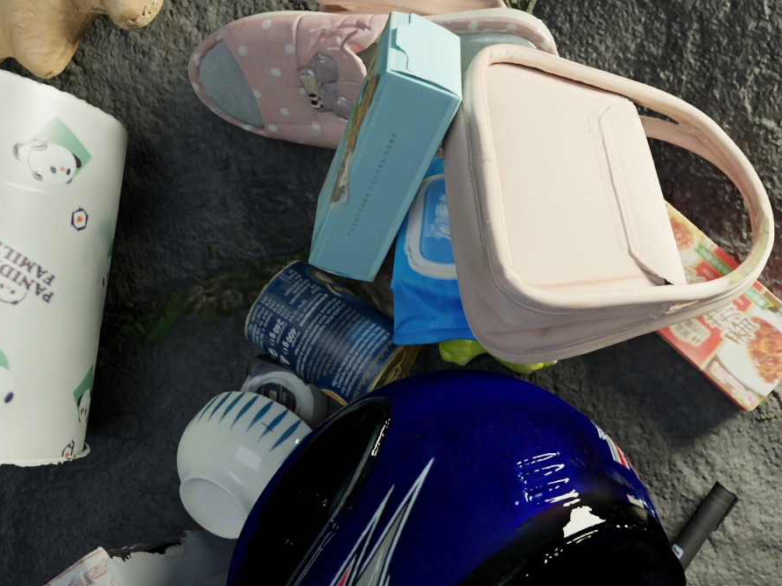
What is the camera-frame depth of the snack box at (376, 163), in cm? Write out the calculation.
Edges: (436, 23), (338, 276)
Real size across the view ~ 18.4 cm
Size in the image = sqrt((436 - 338)**2 + (276 - 23)**2) = 271 px
Focal length ~ 800 px
Distance from the camera = focal length * real size / size in the image = 800 * 18.4 / 271 = 54.3 cm
